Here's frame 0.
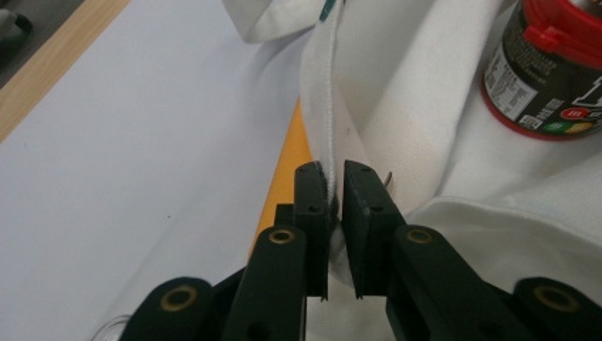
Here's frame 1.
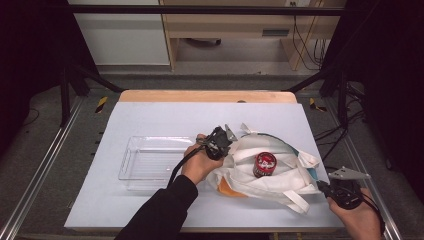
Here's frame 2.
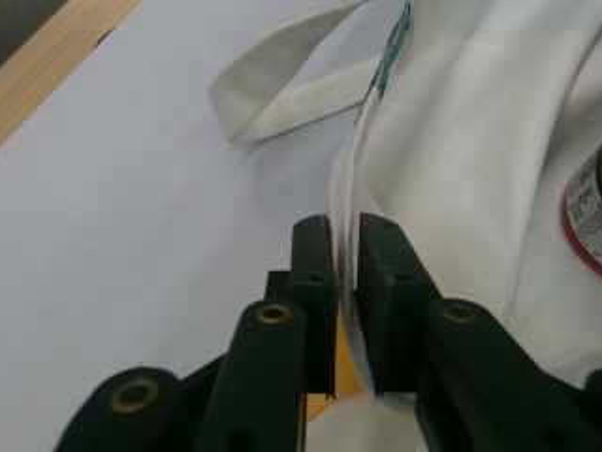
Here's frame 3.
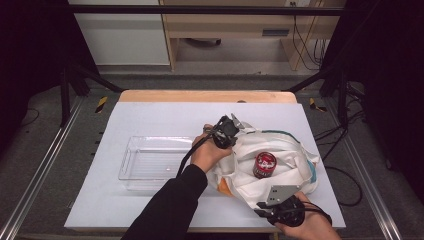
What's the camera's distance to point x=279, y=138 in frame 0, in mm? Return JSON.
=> {"answer_mm": 194}
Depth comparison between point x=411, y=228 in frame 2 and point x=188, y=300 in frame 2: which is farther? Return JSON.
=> {"answer": "point x=188, y=300 in frame 2"}
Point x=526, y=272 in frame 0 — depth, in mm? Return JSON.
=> {"answer_mm": 113}
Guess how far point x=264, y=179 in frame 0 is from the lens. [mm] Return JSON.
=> {"answer_mm": 187}
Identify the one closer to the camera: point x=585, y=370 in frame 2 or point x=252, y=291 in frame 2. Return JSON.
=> {"answer": "point x=585, y=370 in frame 2"}
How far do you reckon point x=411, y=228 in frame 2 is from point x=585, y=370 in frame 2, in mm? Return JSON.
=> {"answer_mm": 83}
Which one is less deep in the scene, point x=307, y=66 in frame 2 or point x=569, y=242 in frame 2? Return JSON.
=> {"answer": "point x=569, y=242 in frame 2"}
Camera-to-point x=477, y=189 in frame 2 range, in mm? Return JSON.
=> {"answer_mm": 149}
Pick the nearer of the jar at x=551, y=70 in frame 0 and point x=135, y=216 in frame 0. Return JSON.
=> {"answer": "jar at x=551, y=70 in frame 0"}
